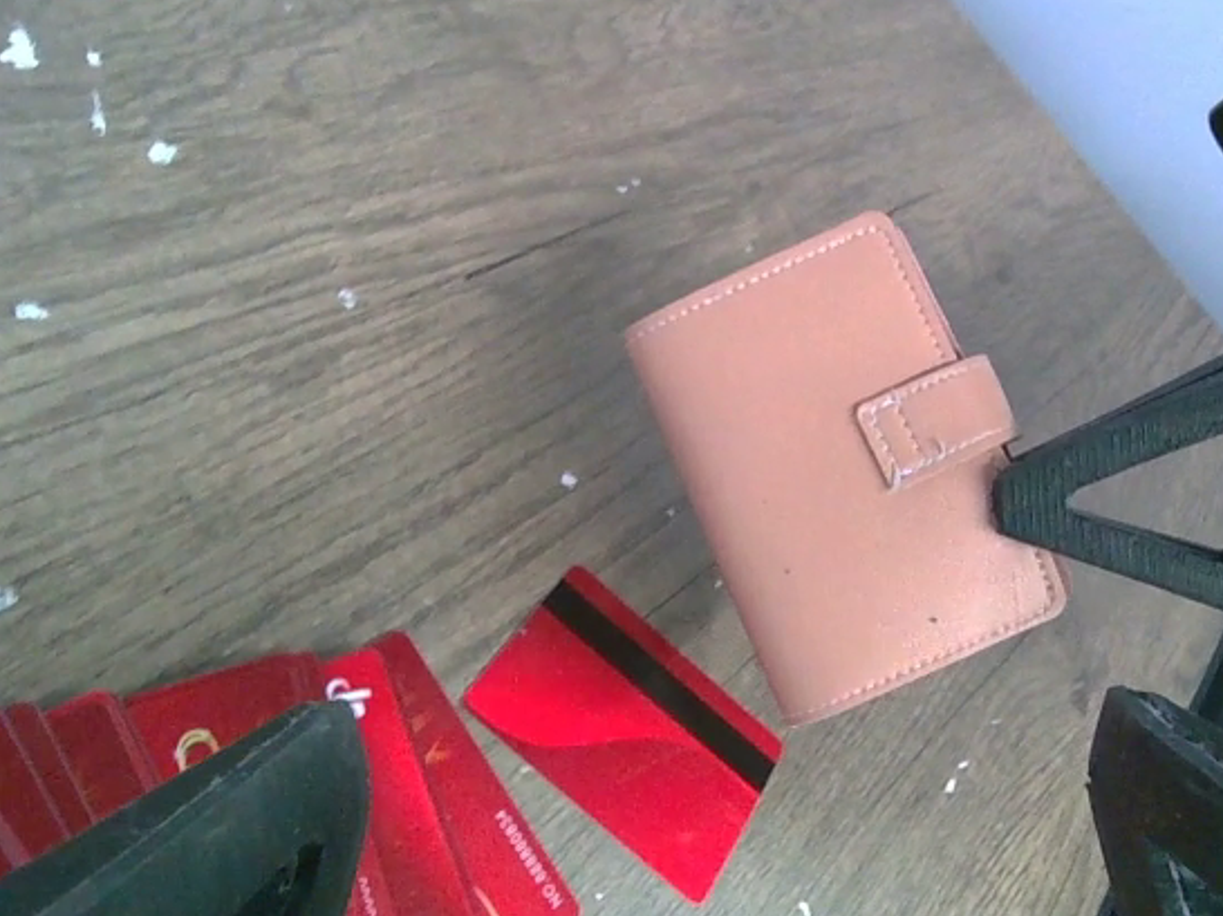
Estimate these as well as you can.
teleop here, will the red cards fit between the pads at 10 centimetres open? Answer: Yep.
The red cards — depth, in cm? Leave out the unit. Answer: 25.3
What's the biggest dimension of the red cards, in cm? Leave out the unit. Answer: 8.6
